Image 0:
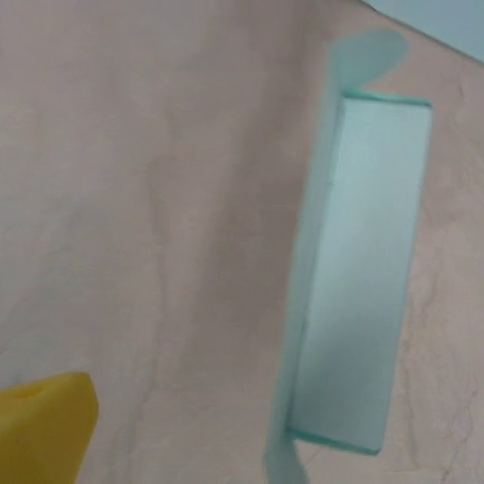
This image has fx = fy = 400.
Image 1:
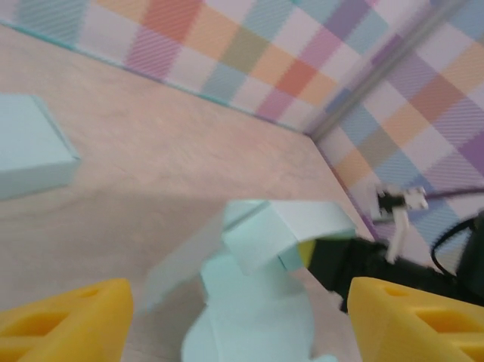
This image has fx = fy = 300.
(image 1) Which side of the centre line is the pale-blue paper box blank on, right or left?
Left.
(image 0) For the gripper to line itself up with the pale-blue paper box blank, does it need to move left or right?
Right.
